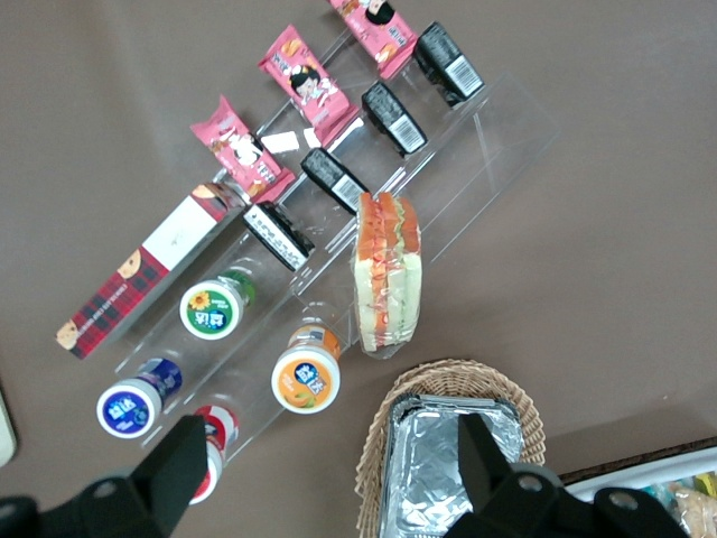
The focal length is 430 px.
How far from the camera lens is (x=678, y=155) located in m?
0.551

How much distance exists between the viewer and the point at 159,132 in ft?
1.761

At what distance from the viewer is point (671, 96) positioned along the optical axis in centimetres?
54.0

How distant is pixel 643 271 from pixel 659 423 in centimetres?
22.3

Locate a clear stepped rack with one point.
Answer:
[493, 146]

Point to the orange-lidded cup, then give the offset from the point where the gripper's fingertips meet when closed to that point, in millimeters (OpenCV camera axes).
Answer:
(307, 380), offset (-35, 35, 190)

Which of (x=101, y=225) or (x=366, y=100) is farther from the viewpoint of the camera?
(x=101, y=225)

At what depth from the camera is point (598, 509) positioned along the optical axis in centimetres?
9.1

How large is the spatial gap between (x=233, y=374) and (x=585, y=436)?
500 millimetres

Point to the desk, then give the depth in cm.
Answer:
(583, 213), 56.1 cm

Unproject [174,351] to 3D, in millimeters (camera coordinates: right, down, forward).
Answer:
(-251, 109, 571)

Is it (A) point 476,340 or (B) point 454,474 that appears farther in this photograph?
(A) point 476,340

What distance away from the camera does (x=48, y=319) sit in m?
0.570

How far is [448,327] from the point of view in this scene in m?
0.581

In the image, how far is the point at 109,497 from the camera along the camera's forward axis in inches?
3.65

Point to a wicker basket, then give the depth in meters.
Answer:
[449,387], 0.547 meters

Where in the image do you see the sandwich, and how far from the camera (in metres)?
(387, 272), 0.315 metres

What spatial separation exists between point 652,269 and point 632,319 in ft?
0.238

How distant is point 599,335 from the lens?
0.586m

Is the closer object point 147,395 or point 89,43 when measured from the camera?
point 147,395

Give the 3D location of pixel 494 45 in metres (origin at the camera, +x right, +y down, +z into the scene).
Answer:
(0.161, -0.276, 0.527)

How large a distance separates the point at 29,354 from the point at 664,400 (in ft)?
2.884
